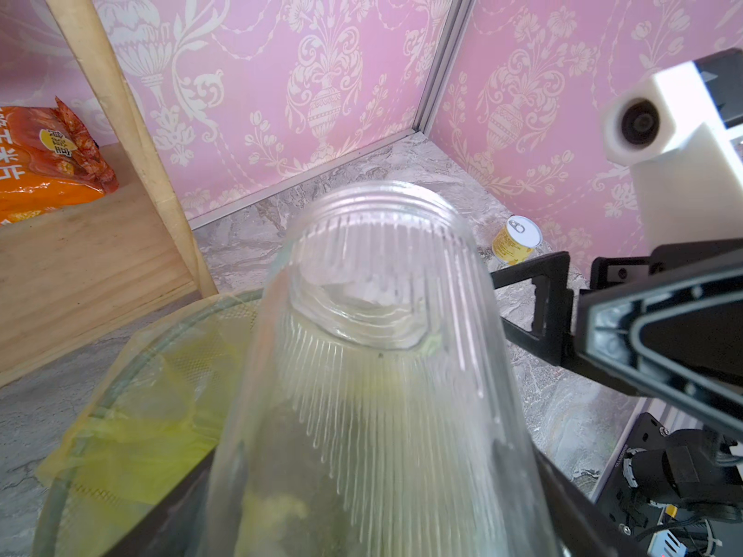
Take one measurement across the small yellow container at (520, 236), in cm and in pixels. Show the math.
Physical size ≈ 9.6 cm
Edges: (502, 262), (531, 221)
Size in the image = √((531 - 502)² + (262 - 221)²) = 50 px
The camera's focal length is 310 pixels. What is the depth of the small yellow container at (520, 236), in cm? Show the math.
Depth = focal length · physical size / size in the image = 310 · 9.6 / 50 = 59.5 cm
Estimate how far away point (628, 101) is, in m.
0.148
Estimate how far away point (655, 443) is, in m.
0.502
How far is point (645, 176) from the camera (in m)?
0.157
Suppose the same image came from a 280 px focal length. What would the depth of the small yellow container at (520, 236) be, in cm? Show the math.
Depth = focal length · physical size / size in the image = 280 · 9.6 / 50 = 53.8 cm
